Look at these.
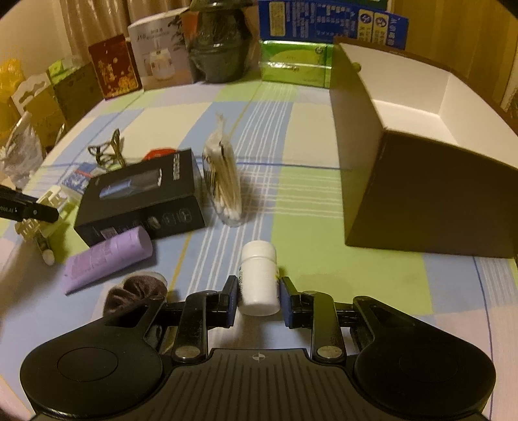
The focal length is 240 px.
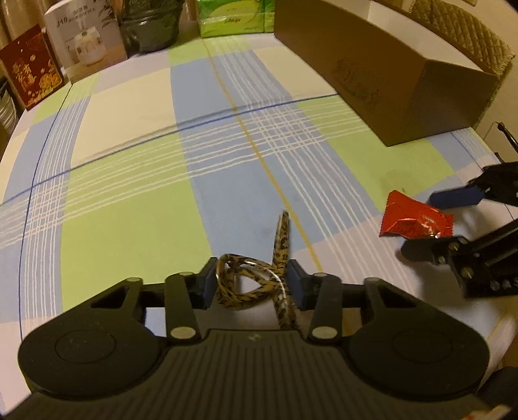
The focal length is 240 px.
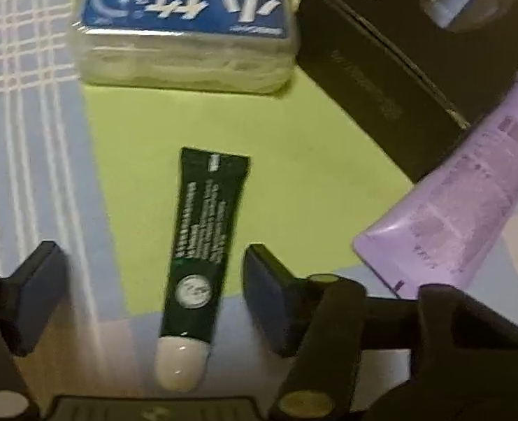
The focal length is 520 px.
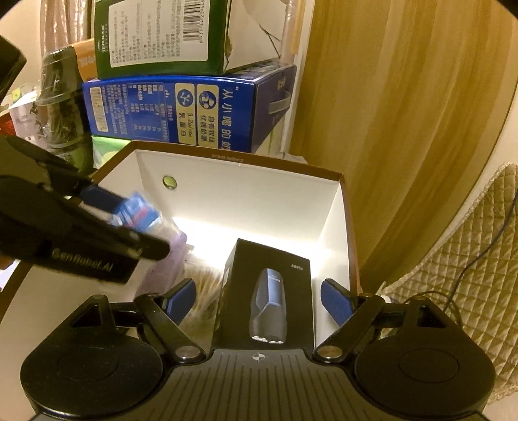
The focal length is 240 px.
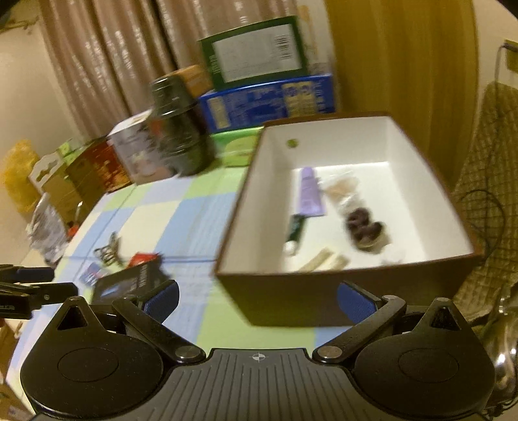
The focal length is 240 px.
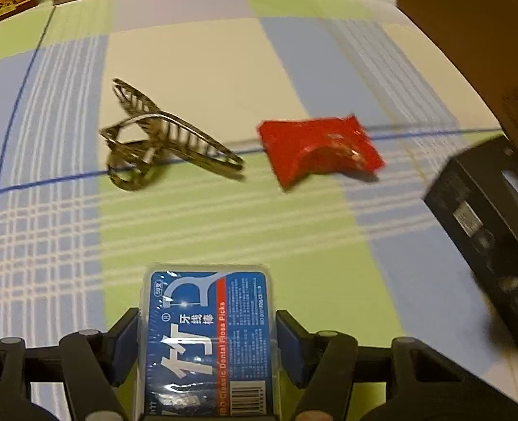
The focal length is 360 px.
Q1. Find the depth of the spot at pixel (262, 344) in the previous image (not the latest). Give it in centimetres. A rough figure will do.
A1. 26 centimetres.

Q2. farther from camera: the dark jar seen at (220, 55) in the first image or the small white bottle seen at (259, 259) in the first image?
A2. The dark jar.

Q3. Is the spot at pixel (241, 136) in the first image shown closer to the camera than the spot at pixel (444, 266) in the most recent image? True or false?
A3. False.

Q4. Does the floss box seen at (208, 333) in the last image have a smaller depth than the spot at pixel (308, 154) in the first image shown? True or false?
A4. True.

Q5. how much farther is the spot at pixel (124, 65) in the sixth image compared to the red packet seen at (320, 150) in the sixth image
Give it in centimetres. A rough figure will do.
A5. 5 centimetres.

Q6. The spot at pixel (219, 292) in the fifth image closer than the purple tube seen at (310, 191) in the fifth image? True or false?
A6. True.

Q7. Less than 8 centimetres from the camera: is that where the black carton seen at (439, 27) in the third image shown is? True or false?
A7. False.

